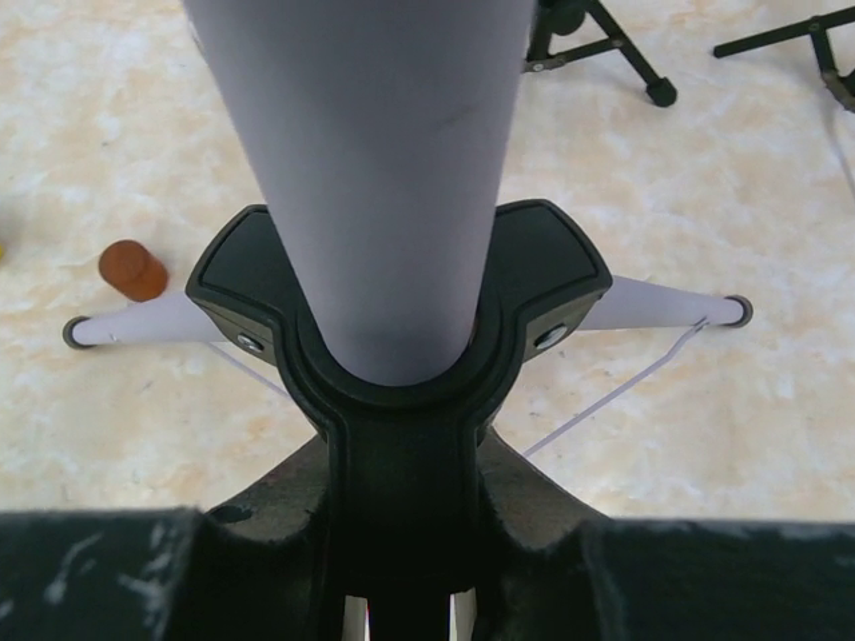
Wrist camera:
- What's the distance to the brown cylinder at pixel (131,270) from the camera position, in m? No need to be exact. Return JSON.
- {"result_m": 0.33}
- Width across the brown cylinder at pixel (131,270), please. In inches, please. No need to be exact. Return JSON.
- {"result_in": 1}
